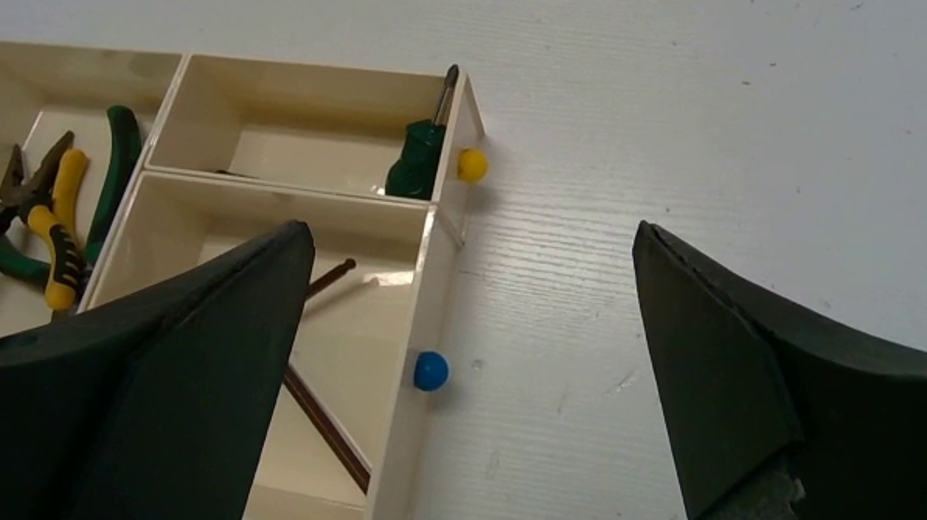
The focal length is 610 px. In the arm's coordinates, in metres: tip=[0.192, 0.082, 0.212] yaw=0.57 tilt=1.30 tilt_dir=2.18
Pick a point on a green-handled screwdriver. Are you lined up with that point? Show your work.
Green-handled screwdriver: pixel (412, 173)
Going straight down, the gripper lands at: (536, 347)
Gap right in the image ≈ -0.062 m
Gap up in the image ≈ 0.086 m
Image right, in the arm's axes = (cos(yaw), sin(yaw)) = (cos(0.57), sin(0.57)) = (0.842, 0.540)
Image up, in the arm's axes = (-sin(yaw), cos(yaw)) = (-0.540, 0.842)
Move = gap right × image right + gap up × image up = -0.062 × (0.842, 0.540) + 0.086 × (-0.540, 0.842) = (-0.099, 0.039) m
Goal = tip + move = (0.192, 0.082) + (-0.099, 0.039) = (0.093, 0.121) m
Distance to move = √((-0.099)² + 0.039²) = 0.106 m
Lined up (within 0.02 m)? 0.106 ≥ 0.02, so no
